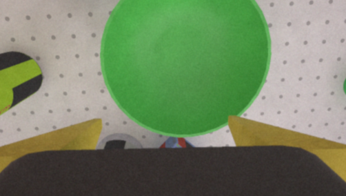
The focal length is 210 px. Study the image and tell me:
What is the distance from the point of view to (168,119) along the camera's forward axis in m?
0.232

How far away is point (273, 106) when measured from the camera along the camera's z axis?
27.5 centimetres

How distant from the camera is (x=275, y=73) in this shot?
0.849ft

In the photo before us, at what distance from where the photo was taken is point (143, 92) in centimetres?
23.5

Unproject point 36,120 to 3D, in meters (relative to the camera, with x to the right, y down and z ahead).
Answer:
(-0.167, 0.028, 0.264)

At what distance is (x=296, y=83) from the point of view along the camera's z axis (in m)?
0.265

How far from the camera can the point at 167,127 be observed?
22.4 cm

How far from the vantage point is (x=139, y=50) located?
0.230 metres

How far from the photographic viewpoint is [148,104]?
9.20 inches

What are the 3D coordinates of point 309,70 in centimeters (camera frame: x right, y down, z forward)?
(16.5, -3.3, 26.0)

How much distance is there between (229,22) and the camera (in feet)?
0.701
